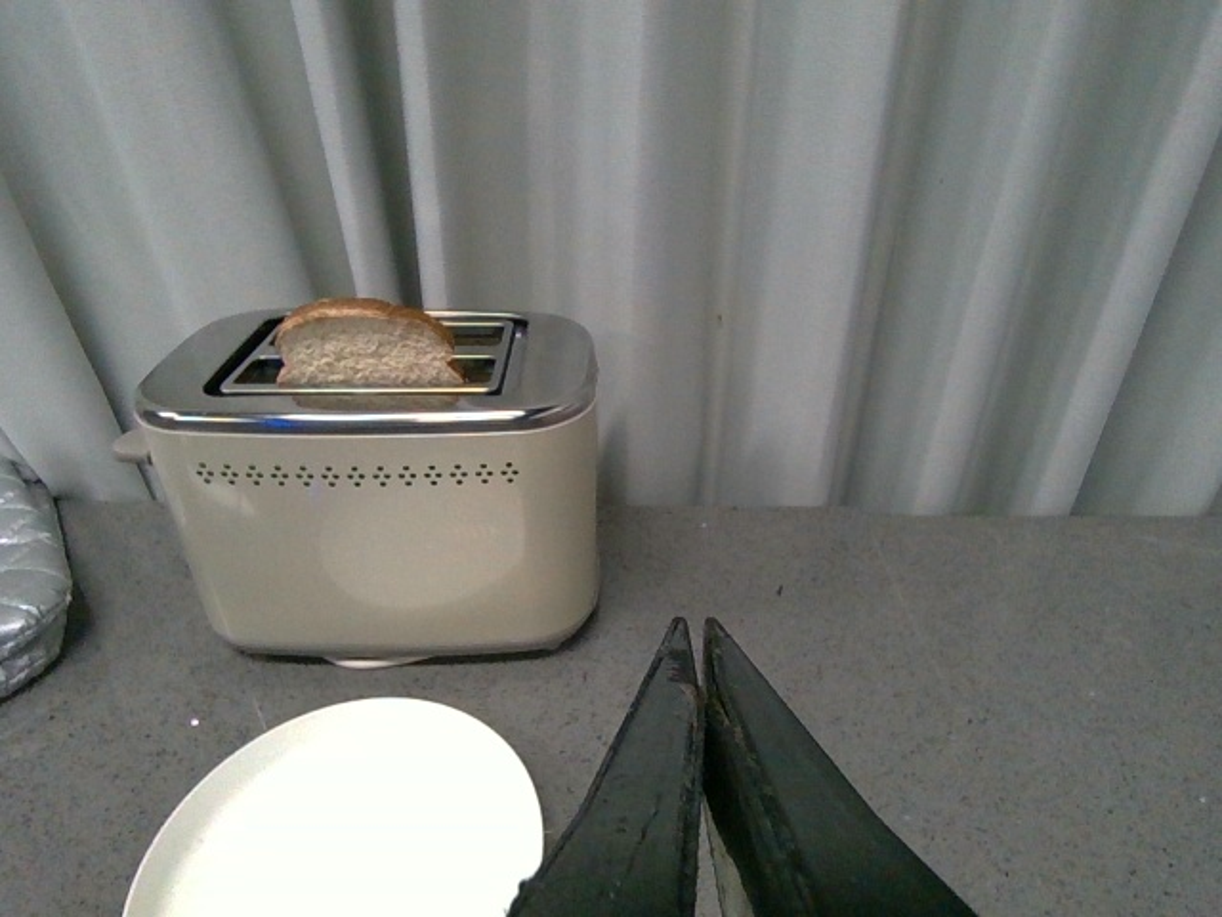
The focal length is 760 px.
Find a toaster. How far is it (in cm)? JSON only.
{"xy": [367, 526], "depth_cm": 41.7}
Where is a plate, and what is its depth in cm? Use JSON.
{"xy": [384, 803], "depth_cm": 39.6}
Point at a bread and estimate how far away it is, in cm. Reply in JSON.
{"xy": [333, 342], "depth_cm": 39.8}
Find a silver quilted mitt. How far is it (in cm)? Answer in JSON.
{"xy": [35, 581], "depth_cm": 48.1}
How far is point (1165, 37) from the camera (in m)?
0.480
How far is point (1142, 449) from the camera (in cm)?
64.1
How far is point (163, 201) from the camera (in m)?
0.510
